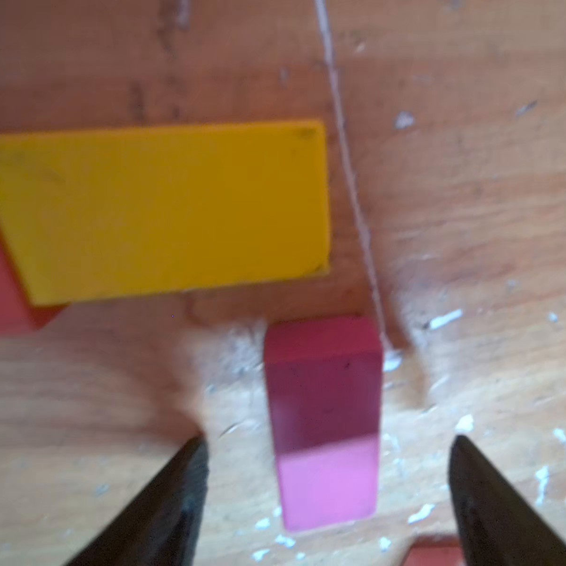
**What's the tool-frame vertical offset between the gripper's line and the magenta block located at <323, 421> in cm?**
2.3 up

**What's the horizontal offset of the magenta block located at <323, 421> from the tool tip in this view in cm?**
0.1 left

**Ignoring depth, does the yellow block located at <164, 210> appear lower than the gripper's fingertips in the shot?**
no

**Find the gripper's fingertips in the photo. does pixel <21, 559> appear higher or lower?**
lower

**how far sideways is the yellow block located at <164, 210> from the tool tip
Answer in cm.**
3.0 left

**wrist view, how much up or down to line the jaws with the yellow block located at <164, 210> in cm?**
7.2 up

